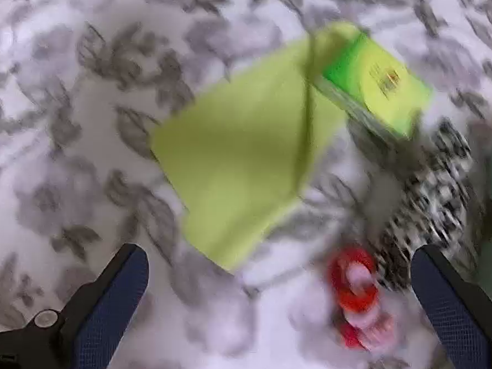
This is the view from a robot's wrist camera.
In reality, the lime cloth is 8 centimeters wide.
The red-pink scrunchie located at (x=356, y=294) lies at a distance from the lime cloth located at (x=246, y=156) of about 10 centimeters.
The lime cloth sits 20 centimeters from the camera.
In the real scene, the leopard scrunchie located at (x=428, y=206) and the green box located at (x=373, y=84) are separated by 8 centimeters, point to point.
